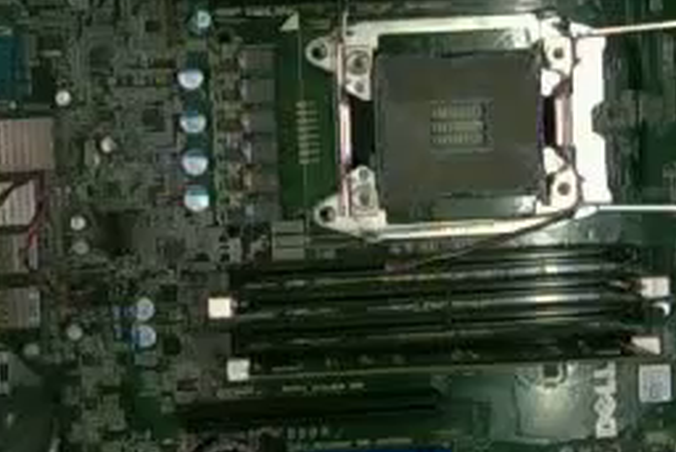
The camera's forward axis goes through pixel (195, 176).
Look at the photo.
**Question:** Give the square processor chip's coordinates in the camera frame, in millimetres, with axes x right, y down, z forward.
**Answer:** (90, -18, 357)

